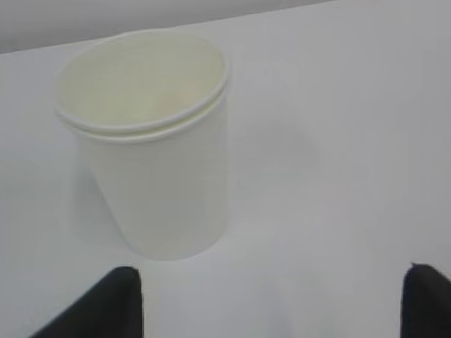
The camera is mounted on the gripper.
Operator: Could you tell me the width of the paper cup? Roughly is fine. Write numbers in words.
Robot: sixty millimetres
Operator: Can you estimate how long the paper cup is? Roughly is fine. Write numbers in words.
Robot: one hundred one millimetres
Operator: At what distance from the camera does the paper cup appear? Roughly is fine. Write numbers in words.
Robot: two hundred forty-six millimetres
